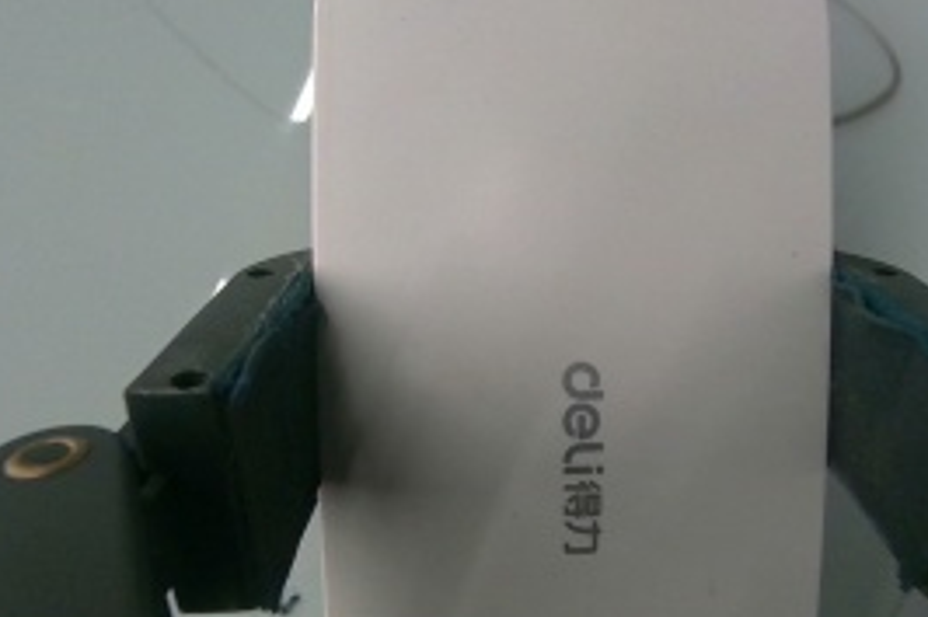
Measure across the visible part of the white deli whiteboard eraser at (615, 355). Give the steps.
True size ≈ 6.0 cm
Edge pixels: (322, 355), (825, 355)
Size in the image = 825 − 322 = 503 px
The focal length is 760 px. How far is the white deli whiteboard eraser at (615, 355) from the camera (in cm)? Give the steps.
Depth = focal length × true size / size in the image = 760 × 6.0 / 503 = 9.1 cm
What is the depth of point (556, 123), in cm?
8.8
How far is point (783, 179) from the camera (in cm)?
8.8
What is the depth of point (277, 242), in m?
0.163
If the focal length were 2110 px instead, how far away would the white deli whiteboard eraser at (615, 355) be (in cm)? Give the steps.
Depth = focal length × true size / size in the image = 2110 × 6.0 / 503 = 25.2 cm
